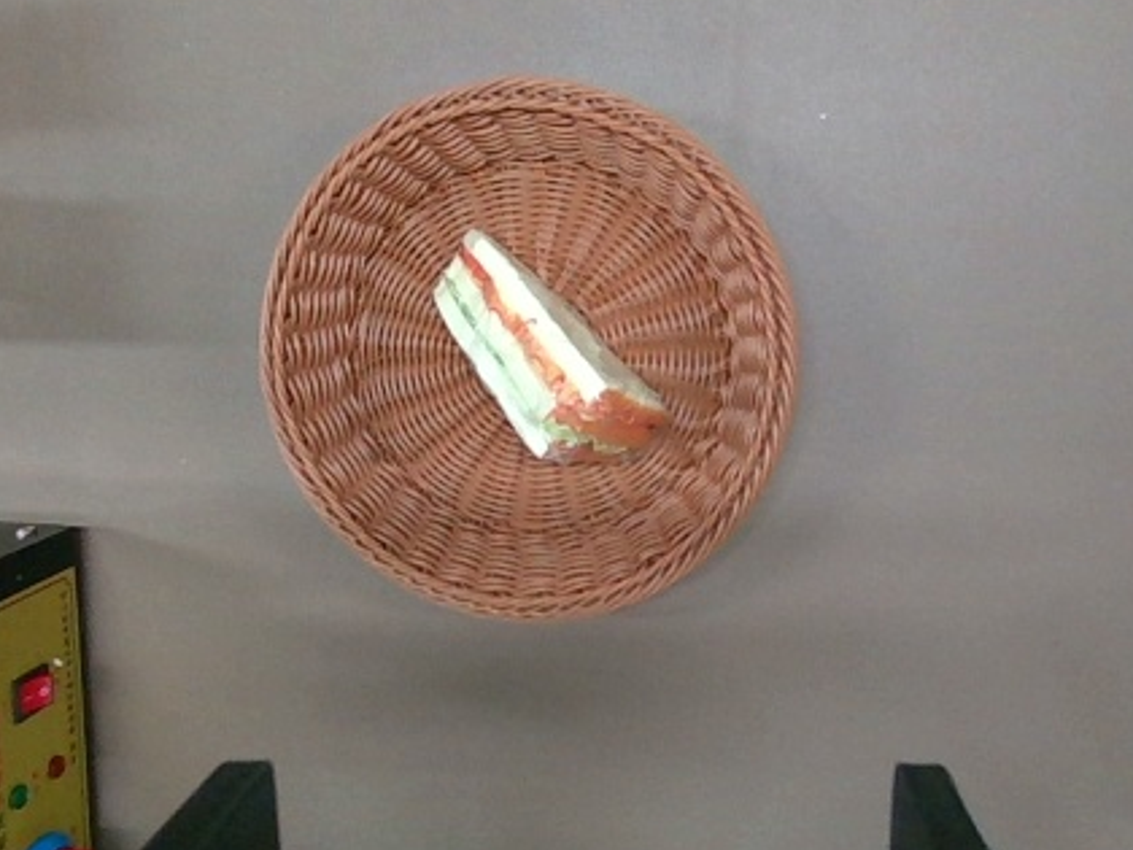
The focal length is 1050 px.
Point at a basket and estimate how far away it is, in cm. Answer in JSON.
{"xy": [354, 433], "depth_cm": 61.1}
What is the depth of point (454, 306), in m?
0.562
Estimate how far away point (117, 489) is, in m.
0.641
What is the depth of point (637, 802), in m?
0.666
